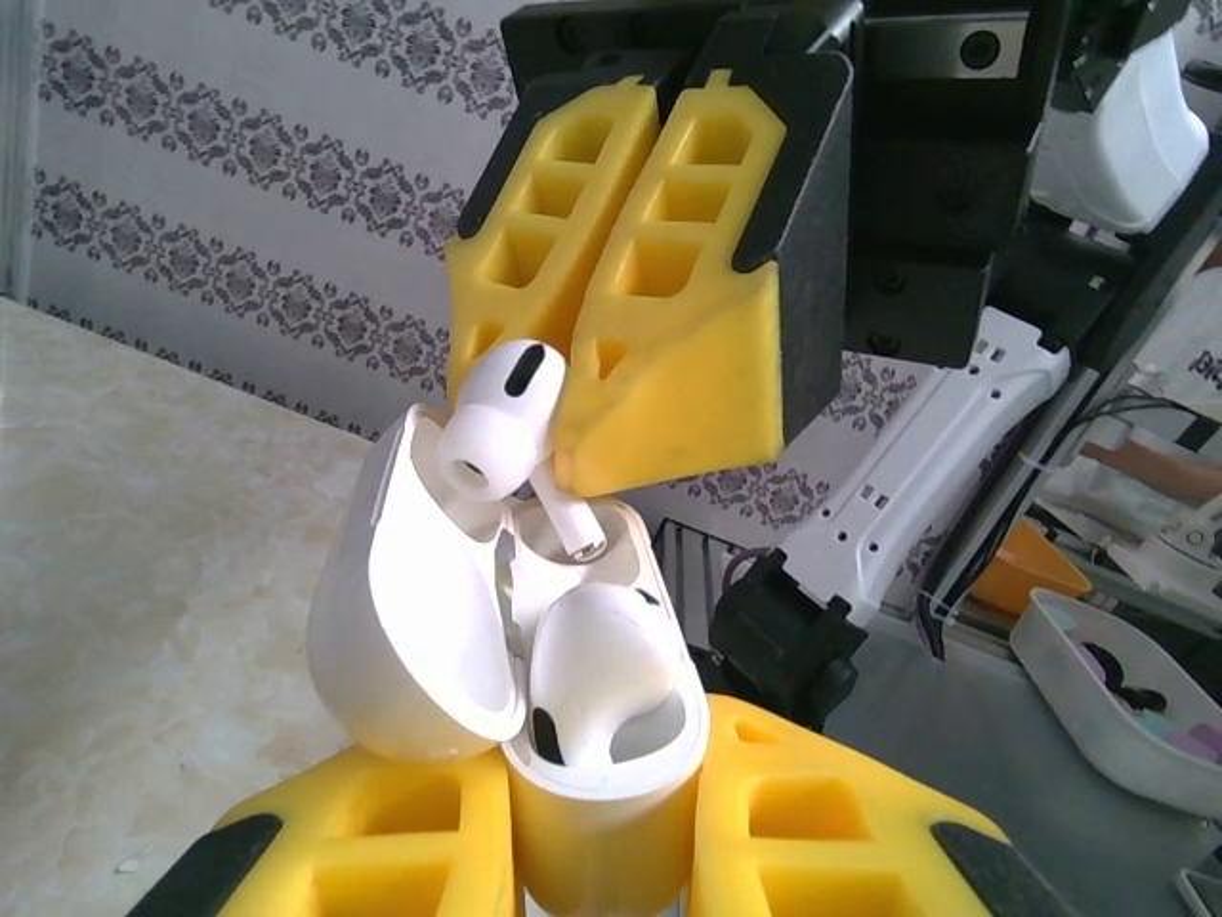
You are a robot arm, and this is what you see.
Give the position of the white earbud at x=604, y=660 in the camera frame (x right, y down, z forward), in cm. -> (0.1, 1.9, 7.1)
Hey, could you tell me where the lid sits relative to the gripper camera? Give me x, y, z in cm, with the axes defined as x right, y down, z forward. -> (-1.6, 1.3, 7.3)
